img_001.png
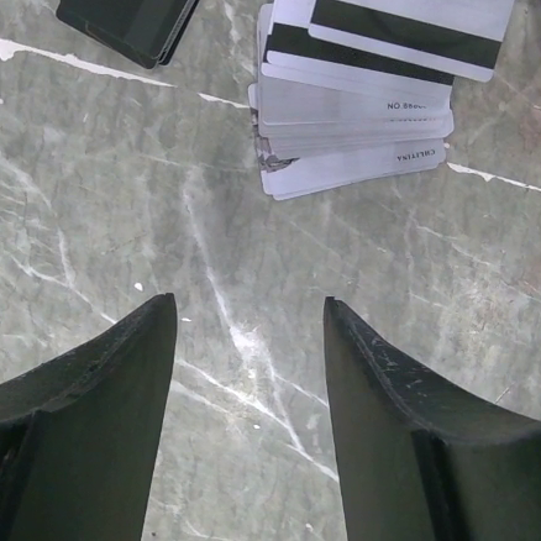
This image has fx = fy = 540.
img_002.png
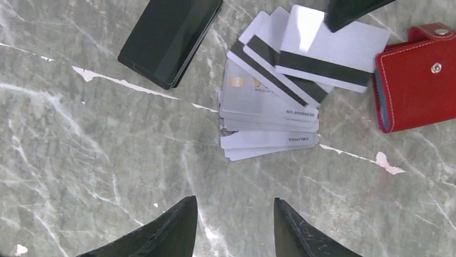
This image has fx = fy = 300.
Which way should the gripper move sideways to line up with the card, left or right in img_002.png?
Right.
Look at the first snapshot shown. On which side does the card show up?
Right.
